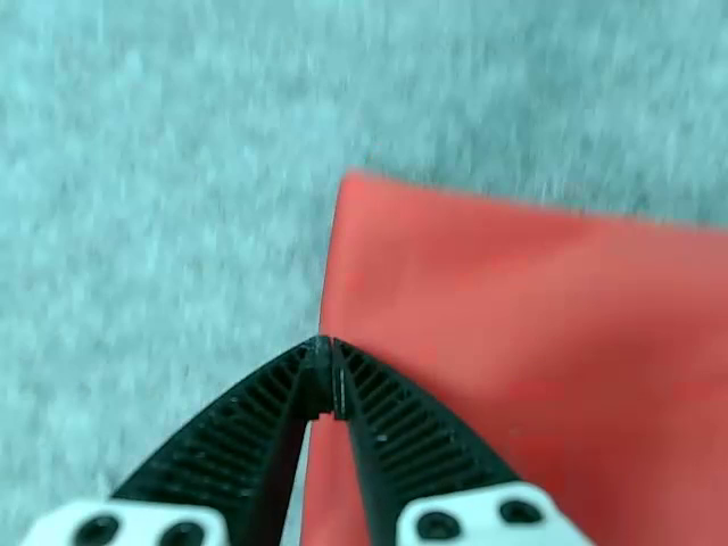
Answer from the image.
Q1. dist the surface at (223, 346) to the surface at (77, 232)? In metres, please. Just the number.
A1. 0.054

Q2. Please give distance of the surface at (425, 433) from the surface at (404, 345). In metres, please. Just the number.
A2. 0.040

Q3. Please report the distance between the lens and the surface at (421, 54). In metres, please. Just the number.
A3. 0.158

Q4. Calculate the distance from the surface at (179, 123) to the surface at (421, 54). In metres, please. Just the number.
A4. 0.076

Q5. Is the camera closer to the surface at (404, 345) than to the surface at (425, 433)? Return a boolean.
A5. false

